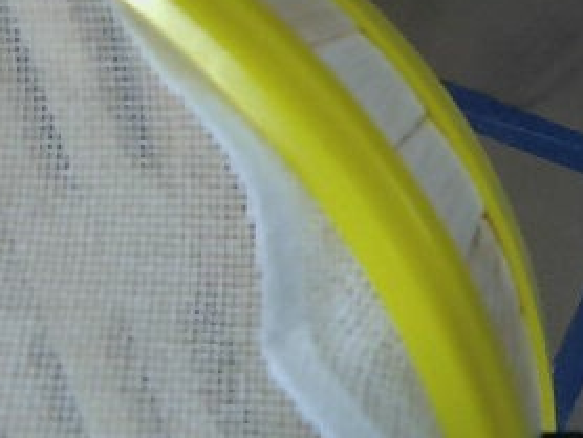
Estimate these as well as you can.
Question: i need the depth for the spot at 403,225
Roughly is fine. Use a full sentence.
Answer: Measured from the camera, the spot at 403,225 is 11 centimetres away.

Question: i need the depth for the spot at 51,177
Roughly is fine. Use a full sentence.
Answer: Measured from the camera, the spot at 51,177 is 17 centimetres away.

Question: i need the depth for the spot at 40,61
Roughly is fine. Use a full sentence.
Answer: Measured from the camera, the spot at 40,61 is 17 centimetres away.

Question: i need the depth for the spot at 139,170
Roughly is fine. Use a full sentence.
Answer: Measured from the camera, the spot at 139,170 is 17 centimetres away.

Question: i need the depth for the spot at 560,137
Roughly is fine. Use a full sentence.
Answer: Measured from the camera, the spot at 560,137 is 25 centimetres away.

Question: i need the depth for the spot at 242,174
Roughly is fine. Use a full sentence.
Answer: Measured from the camera, the spot at 242,174 is 16 centimetres away.

